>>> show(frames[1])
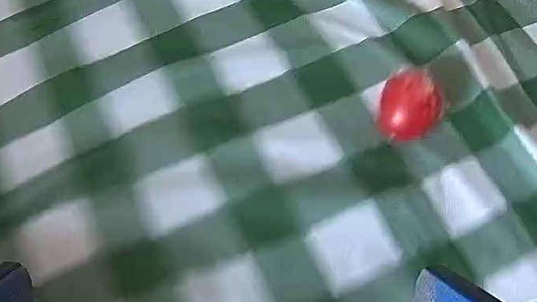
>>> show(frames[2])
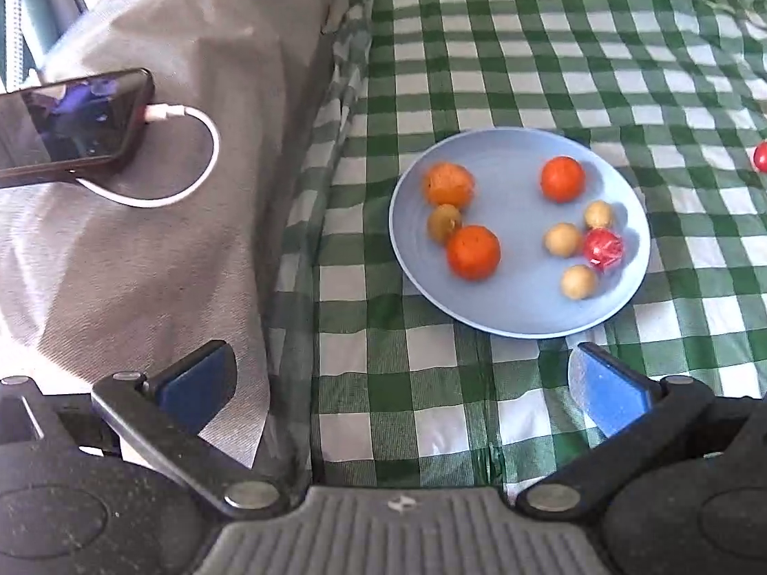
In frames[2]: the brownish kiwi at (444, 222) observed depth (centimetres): 37.3
